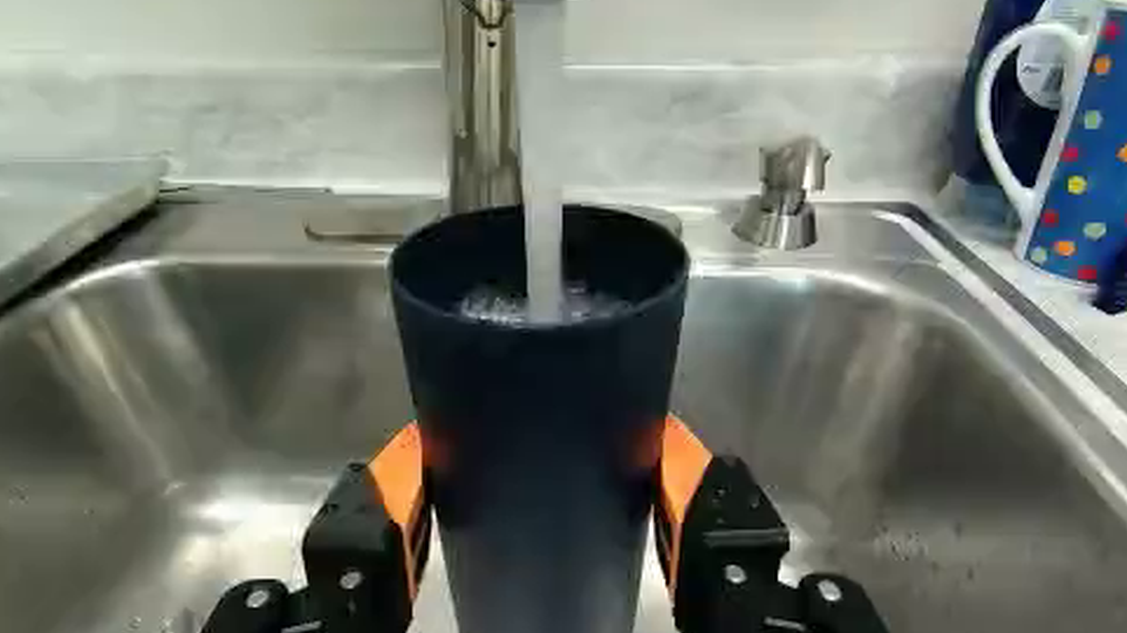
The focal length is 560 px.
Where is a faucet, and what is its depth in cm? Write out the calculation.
Position in the image: (779, 221)
Edge pixels: (772, 248), (791, 141)
Apparent size = sqrt((791 - 772)^2 + (248 - 141)^2) = 109 px
Physical size: about 6.5 cm
Distance = focal length * physical size / apparent size = 560 * 6.5 / 109 = 33.4 cm
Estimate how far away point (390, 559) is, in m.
0.13
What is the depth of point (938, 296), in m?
0.30
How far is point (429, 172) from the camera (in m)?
0.45
